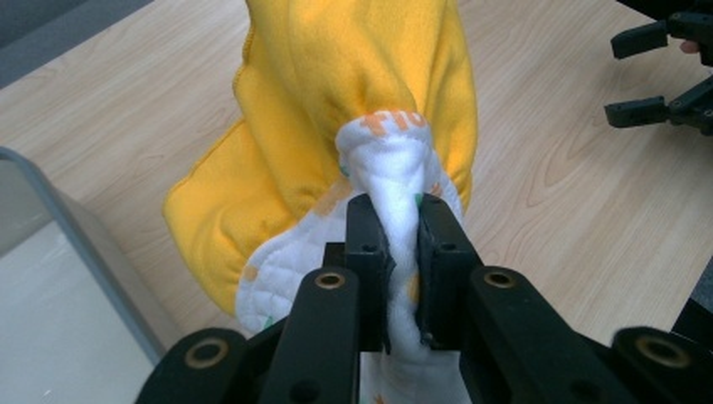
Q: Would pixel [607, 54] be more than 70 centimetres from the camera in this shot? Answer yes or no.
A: No
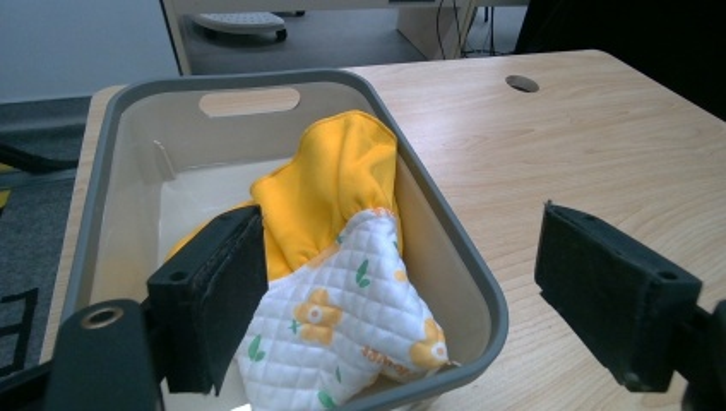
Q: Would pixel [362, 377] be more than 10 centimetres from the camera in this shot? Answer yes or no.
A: Yes
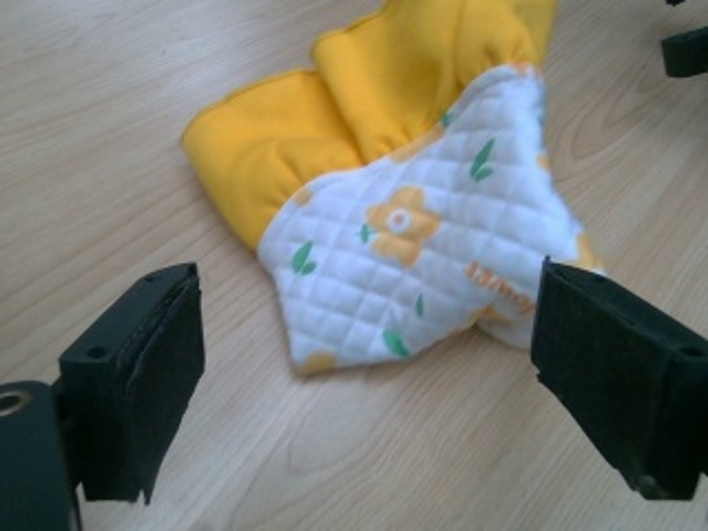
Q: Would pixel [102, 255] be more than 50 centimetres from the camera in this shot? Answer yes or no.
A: No
